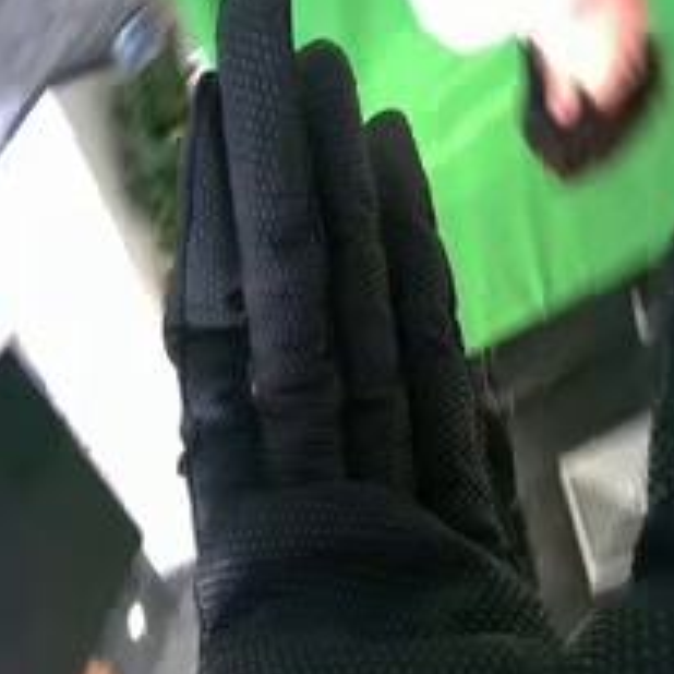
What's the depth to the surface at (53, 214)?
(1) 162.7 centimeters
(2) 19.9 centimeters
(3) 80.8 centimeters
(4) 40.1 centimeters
1

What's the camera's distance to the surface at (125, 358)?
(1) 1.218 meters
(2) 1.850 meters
2

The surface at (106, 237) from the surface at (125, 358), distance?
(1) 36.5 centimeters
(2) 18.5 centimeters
1

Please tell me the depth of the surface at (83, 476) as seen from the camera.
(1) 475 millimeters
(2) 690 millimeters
2

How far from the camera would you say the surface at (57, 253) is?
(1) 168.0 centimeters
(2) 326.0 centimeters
1

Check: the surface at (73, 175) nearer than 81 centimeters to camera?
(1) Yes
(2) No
2

